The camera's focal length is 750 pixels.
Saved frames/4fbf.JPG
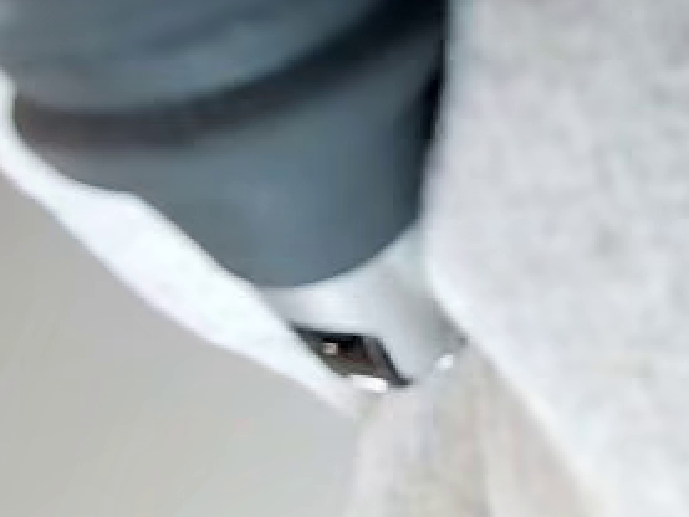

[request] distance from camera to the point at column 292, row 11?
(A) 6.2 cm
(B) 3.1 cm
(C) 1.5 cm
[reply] (A)
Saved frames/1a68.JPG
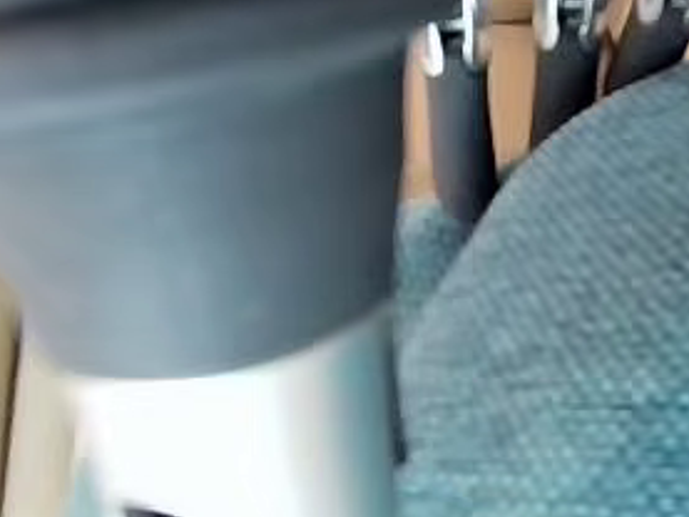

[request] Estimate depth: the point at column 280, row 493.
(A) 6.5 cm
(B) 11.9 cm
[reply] (A)
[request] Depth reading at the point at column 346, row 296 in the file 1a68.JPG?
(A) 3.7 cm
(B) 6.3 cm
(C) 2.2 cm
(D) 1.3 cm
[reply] (B)
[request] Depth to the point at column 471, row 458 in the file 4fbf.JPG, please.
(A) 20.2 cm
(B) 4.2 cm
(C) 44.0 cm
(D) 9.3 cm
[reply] (D)
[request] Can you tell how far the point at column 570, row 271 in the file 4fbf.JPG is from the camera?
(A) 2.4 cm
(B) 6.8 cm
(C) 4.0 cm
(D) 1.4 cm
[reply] (B)
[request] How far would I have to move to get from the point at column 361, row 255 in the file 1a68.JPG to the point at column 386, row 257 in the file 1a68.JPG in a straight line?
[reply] 0.4 cm
